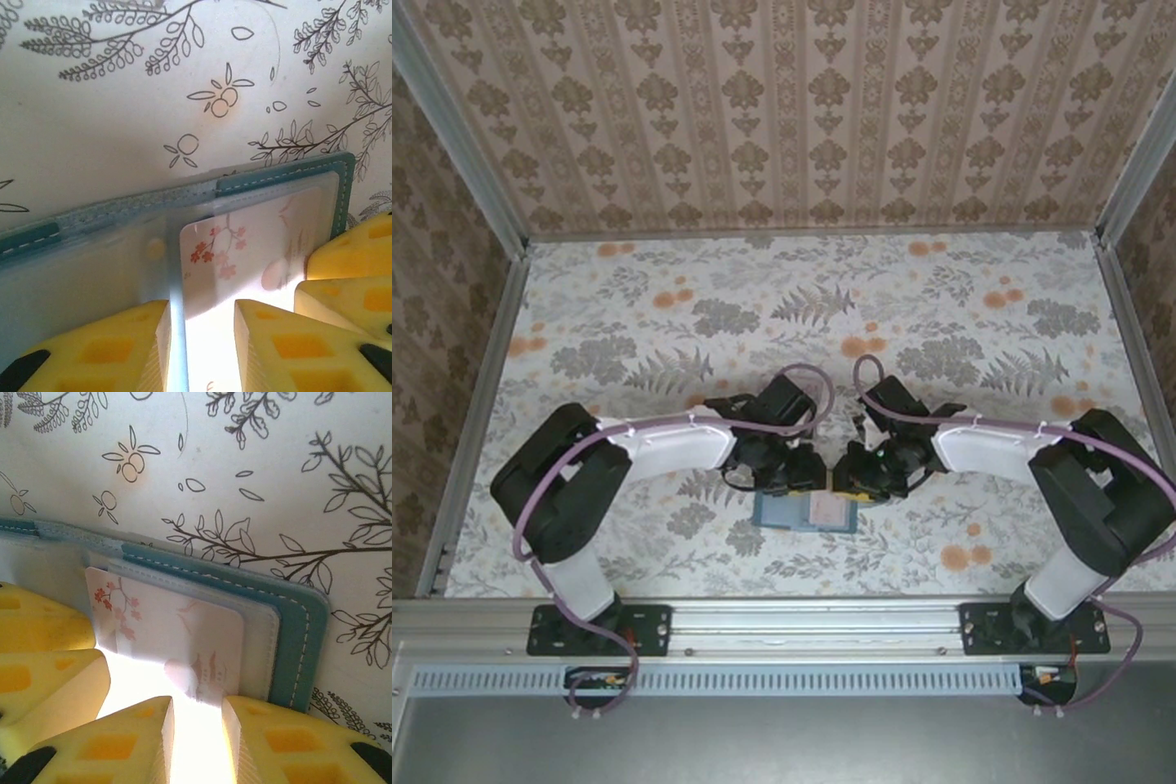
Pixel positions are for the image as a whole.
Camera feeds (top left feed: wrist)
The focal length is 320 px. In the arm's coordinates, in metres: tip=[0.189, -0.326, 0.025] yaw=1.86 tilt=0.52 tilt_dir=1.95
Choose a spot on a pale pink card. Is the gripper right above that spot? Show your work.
Pale pink card: pixel (245, 245)
Where the gripper would land: (195, 300)
Error right in the picture ≈ 0.020 m
Error up in the picture ≈ 0.013 m
Picture right, in the arm's axes = (cos(yaw), sin(yaw)) = (cos(1.86), sin(1.86)) = (-0.285, 0.958)
Picture up, in the arm's axes = (-sin(yaw), cos(yaw)) = (-0.958, -0.285)
Move = error right × picture right + error up × picture up = 0.020 × (-0.285, 0.958) + 0.013 × (-0.958, -0.285) = (-0.018, 0.015) m
Goal = tip + move = (0.189, -0.326) + (-0.018, 0.015) = (0.171, -0.311) m
Length of the move = √((-0.018)² + 0.015²) = 0.023 m
Lined up (within 0.02 m)? 0.023 ≥ 0.02, so no
